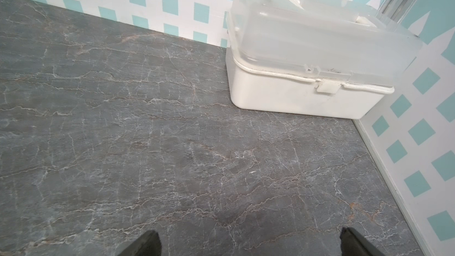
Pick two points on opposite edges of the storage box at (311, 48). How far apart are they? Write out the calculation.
True span: about 25.4 cm
Endpoints: (229, 41), (413, 58)
Apparent span = sqrt((413 - 229)^2 + (58 - 41)^2) = 185 px
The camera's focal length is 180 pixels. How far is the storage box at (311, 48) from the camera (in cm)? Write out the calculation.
Depth = focal length * true span / apparent span = 180 * 25.4 / 185 = 24.7 cm
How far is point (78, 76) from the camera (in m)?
0.243
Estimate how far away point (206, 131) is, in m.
0.240
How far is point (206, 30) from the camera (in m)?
0.402
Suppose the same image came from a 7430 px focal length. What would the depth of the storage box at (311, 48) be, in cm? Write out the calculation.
Depth = focal length * true span / apparent span = 7430 * 25.4 / 185 = 1020.1 cm
